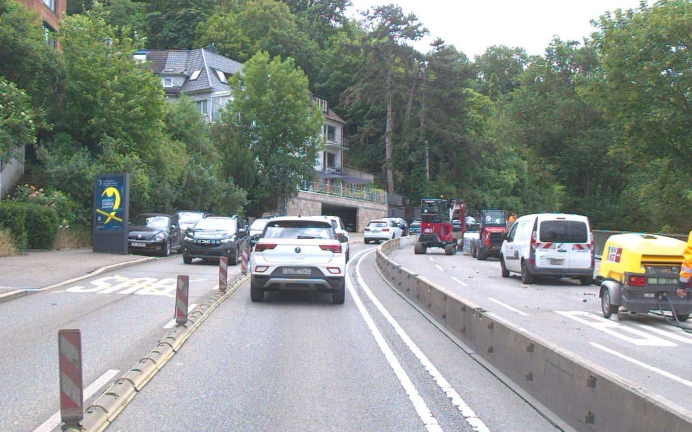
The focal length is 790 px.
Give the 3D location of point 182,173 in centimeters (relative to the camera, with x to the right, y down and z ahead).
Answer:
(-864, -215, 4151)

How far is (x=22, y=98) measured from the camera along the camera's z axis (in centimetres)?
2693

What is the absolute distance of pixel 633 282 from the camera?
1289 centimetres

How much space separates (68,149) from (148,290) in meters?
17.2

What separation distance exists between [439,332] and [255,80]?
47418 mm

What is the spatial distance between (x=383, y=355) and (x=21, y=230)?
17283 mm

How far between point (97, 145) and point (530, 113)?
3428 centimetres

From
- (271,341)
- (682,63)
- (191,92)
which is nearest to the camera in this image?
(271,341)

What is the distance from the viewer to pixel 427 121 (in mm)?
80078

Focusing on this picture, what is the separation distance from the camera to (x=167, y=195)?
36.0 m

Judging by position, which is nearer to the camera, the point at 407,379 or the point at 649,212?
the point at 407,379

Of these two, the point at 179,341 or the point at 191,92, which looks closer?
the point at 179,341

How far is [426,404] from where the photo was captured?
6665 millimetres

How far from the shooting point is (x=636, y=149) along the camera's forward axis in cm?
2744

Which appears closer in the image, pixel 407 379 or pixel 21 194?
pixel 407 379

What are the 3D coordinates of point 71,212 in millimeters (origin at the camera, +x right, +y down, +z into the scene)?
(-9871, -131, 28035)

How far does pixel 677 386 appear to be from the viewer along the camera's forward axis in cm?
790

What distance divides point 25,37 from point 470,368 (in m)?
25.1

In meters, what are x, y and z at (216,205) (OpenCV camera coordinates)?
(-7.80, -0.61, 47.35)

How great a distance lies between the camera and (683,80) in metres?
23.8

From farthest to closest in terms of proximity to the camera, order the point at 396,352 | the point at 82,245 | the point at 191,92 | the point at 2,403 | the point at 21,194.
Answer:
the point at 191,92, the point at 82,245, the point at 21,194, the point at 396,352, the point at 2,403

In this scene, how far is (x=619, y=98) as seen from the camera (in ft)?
90.0

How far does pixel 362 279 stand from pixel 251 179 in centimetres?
3044
